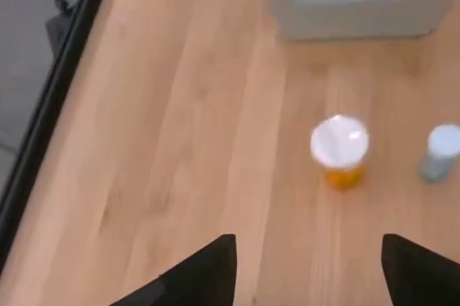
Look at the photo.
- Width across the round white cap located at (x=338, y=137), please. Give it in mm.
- Around 44 mm across.
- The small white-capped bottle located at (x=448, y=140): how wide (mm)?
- roughly 23 mm
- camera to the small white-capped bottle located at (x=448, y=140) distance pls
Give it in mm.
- About 250 mm from the camera.
